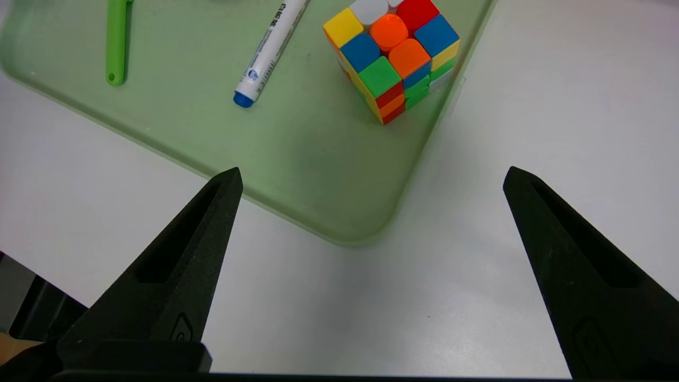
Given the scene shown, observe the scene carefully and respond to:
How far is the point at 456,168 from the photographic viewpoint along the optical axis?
234 millimetres

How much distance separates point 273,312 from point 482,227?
6.23 inches

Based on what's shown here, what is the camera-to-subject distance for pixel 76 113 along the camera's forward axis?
293mm

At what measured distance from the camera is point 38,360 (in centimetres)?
29.9

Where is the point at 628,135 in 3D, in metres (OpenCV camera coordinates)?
(0.181, -0.037, 0.215)

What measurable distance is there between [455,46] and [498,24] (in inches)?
2.92

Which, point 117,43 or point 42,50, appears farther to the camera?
point 42,50

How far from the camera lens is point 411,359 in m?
0.23

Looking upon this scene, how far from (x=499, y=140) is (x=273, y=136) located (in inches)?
6.27

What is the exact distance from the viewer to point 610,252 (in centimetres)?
7.9

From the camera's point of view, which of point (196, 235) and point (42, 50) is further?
point (42, 50)

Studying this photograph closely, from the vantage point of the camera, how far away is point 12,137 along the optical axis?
1.005 ft

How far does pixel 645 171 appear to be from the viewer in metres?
0.21

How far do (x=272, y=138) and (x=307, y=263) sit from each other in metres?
0.10

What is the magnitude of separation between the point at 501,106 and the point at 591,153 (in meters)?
0.06

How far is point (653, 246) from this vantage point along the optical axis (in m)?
0.21

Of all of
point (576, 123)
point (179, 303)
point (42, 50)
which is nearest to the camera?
point (179, 303)

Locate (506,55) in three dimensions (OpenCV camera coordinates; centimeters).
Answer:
(11.2, -9.4, 23.3)

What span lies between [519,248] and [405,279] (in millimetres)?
77

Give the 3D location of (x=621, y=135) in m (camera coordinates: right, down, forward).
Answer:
(0.177, -0.037, 0.216)

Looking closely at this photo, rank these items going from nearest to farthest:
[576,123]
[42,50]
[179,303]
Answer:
[179,303] < [576,123] < [42,50]

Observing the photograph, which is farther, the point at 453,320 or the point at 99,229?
the point at 99,229

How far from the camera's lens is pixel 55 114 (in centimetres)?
29.9
